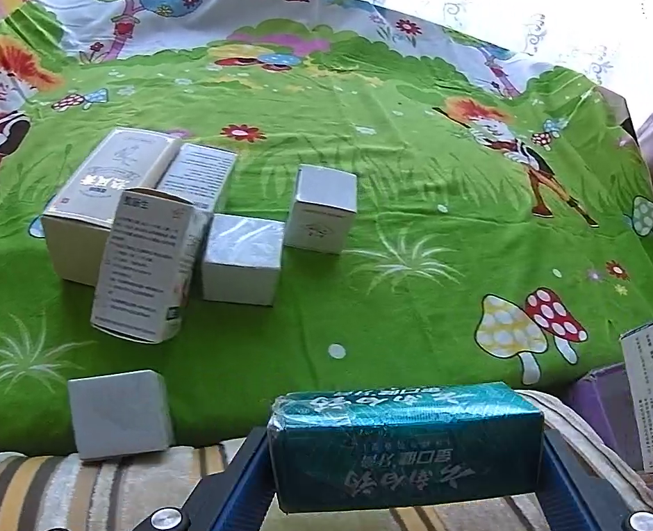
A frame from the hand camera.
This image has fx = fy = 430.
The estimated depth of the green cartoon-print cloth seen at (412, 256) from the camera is 0.32 m.
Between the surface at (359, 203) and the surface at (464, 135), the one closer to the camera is the surface at (359, 203).
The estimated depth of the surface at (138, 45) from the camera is 0.48 m.
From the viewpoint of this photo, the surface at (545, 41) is 0.74 m away.
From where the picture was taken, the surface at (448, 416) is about 0.10 m away.
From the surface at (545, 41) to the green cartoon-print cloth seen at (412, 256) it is 0.74 m.
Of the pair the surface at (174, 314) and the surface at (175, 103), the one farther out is the surface at (175, 103).
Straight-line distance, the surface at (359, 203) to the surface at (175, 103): 0.22 m.
